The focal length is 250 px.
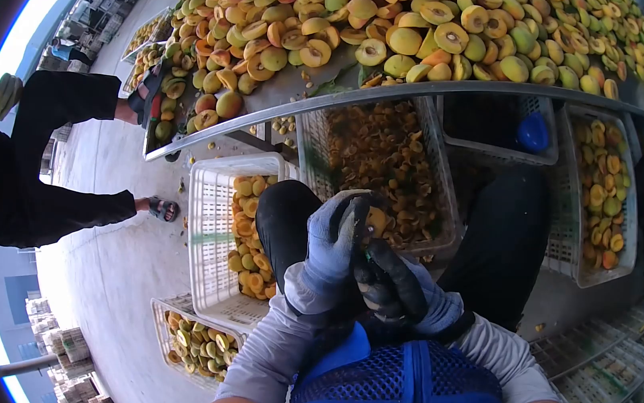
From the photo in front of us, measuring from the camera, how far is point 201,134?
0.50 m

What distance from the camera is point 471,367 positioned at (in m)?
0.18

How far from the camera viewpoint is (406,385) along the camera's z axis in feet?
0.58

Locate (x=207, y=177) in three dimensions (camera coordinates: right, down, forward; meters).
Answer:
(-0.412, -0.088, 0.813)

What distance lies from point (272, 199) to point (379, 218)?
215 millimetres

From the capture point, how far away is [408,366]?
0.19 m

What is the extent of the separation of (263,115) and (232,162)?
0.998ft

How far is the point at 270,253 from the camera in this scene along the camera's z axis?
436 millimetres

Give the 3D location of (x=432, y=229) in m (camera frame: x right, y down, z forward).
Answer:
(0.322, 0.080, 0.662)

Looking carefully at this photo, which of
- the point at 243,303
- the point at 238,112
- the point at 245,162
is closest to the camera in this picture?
the point at 238,112

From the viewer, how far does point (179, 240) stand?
3.760 feet

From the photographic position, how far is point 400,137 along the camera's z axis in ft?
2.50

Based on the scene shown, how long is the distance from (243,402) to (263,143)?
0.76 metres

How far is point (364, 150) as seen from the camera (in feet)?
2.59

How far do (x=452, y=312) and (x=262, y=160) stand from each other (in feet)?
2.01

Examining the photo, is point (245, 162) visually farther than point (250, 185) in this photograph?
No

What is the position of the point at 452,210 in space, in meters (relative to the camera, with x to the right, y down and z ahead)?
(0.291, 0.018, 0.493)

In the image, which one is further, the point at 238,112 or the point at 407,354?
the point at 238,112

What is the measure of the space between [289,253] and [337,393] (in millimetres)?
257

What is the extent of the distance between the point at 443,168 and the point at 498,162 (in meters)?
0.24

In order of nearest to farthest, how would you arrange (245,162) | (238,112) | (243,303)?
(238,112), (245,162), (243,303)

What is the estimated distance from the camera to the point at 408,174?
0.67m
